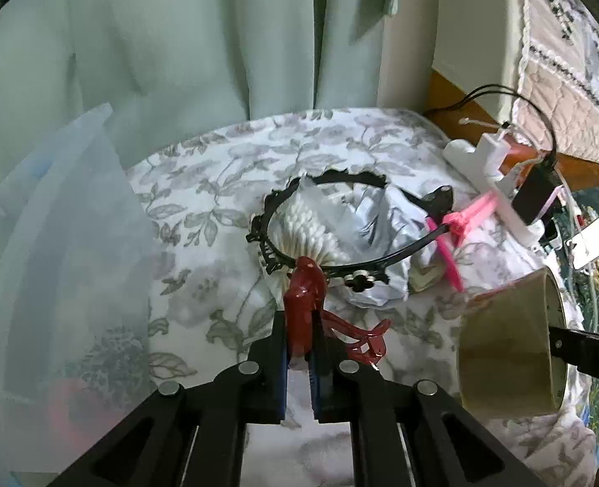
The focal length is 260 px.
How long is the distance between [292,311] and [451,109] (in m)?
0.41

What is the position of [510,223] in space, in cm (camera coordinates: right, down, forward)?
(26.2, -2.8, 23.6)

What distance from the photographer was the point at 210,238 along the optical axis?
26.0cm

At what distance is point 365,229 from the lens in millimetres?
168

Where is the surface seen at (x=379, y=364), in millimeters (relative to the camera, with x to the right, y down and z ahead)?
(61, 92, 173)

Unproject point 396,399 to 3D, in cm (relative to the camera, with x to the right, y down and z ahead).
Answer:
(3.1, 4.9, 6.5)

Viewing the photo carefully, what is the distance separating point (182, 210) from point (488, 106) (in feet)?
1.44

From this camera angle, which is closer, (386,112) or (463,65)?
(463,65)

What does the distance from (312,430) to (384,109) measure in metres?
0.50

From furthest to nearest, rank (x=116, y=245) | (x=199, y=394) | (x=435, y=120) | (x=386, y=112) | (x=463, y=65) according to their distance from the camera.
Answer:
(x=386, y=112) → (x=435, y=120) → (x=463, y=65) → (x=116, y=245) → (x=199, y=394)

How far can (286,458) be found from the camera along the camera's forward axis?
0.430 ft

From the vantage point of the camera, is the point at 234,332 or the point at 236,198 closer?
the point at 234,332

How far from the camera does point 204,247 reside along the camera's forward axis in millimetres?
255

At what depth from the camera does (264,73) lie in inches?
12.43

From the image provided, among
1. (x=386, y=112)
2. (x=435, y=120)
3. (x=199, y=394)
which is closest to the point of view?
(x=199, y=394)

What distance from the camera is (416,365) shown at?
0.17 meters

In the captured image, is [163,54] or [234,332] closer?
[234,332]

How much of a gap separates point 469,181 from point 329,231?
0.26 meters

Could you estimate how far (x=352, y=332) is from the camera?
12.9cm

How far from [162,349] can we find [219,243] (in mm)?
121

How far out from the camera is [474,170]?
272 mm

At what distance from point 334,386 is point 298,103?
41.9cm

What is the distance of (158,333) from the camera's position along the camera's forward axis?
0.20 m
